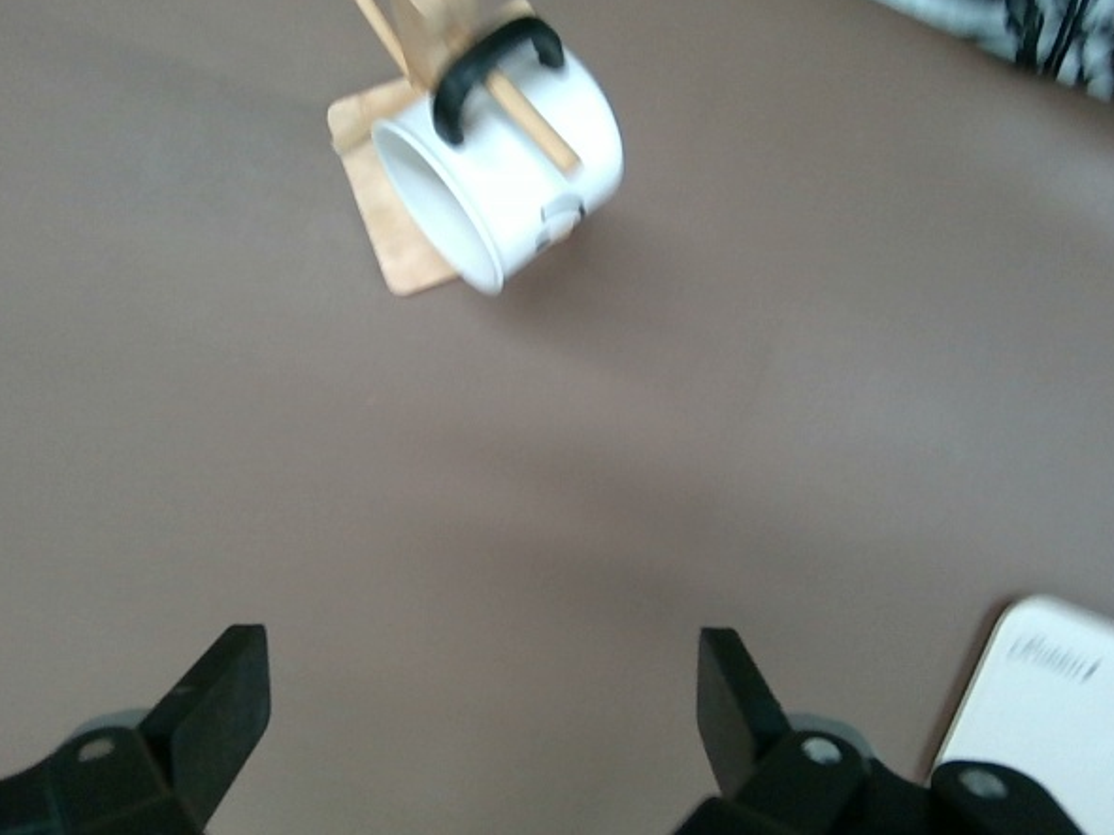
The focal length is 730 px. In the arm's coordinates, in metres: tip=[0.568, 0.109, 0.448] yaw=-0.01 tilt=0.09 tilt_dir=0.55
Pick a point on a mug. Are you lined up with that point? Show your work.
Mug: pixel (509, 166)
Spot straight below the gripper: (476, 445)
Offset right in the picture: about 0.016 m
Offset up in the picture: about 0.152 m
Picture right, in the arm's axes = (cos(yaw), sin(yaw)) = (cos(-0.01), sin(-0.01)) = (1.000, -0.010)
Picture up, in the arm's axes = (-sin(yaw), cos(yaw)) = (0.010, 1.000)
Move = offset right * picture right + offset up * picture up = 0.016 * (1.000, -0.010) + 0.152 * (0.010, 1.000) = (0.018, 0.152) m
Target = tip + move = (0.568, 0.109) + (0.018, 0.152) = (0.586, 0.261) m
Length of the move = sqrt(0.018^2 + 0.152^2) = 0.153 m
Lined up (within 0.02 m)? 0.153 >= 0.02, so no
